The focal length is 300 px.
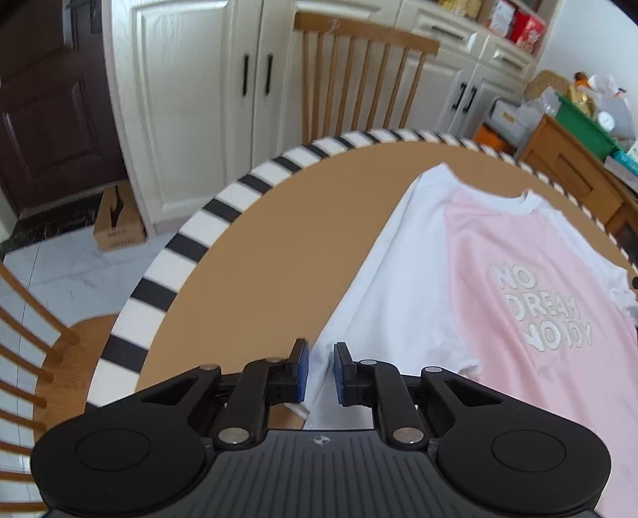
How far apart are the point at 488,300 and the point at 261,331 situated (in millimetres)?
180

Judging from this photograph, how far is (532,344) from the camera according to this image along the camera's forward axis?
20.1 cm

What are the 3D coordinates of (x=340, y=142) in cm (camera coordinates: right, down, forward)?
(2.2, -16.3, 33.6)

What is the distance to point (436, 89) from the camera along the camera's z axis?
3.194 ft

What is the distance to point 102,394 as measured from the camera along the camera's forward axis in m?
0.14

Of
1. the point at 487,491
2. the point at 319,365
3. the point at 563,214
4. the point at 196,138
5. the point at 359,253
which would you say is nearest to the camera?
the point at 487,491

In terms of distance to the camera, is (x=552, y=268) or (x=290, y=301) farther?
(x=552, y=268)

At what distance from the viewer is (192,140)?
86.6 centimetres

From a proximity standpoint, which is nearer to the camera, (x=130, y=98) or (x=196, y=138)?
(x=130, y=98)

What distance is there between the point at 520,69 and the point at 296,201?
4.922ft

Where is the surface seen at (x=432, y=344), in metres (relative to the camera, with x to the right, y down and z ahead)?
(0.071, 0.044, 0.180)

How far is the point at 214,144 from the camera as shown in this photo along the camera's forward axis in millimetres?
911

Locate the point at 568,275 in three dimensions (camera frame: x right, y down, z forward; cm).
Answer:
(29.6, -0.2, 26.9)

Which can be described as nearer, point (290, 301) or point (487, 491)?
point (487, 491)

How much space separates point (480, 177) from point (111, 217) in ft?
4.17

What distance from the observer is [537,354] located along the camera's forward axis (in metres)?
0.20

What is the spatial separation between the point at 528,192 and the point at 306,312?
0.37 meters

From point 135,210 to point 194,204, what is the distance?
10.69 inches

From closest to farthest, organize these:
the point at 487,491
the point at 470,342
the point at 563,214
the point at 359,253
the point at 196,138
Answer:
the point at 487,491 < the point at 470,342 < the point at 359,253 < the point at 563,214 < the point at 196,138

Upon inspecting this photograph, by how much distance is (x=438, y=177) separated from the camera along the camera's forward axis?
0.31 metres

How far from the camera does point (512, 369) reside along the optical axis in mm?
185

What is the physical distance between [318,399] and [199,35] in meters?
0.95

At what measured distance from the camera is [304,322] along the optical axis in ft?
0.63
